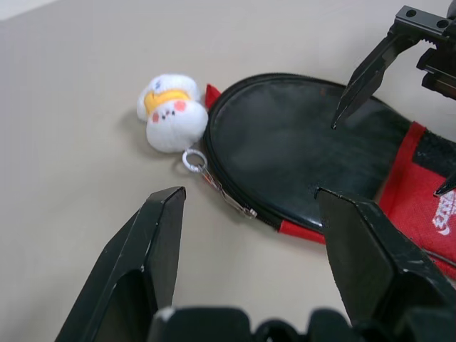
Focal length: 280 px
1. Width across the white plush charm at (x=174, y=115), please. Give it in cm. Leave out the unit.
4.1
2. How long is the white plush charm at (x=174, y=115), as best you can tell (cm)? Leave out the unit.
5.9
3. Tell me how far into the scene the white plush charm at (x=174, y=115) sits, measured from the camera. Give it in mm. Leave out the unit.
198
